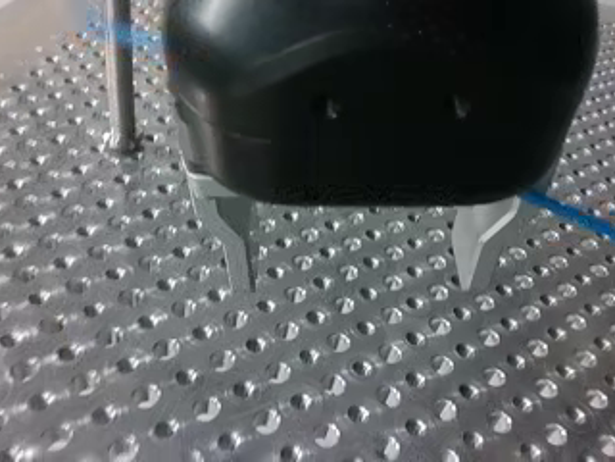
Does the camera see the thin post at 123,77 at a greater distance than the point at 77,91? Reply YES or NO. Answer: NO
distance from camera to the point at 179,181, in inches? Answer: 11.0 inches
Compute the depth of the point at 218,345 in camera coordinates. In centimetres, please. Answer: 21.0 centimetres
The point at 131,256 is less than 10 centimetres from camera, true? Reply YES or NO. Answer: NO
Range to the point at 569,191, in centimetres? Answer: 33.3 centimetres
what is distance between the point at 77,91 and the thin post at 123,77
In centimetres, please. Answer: 7.4 centimetres
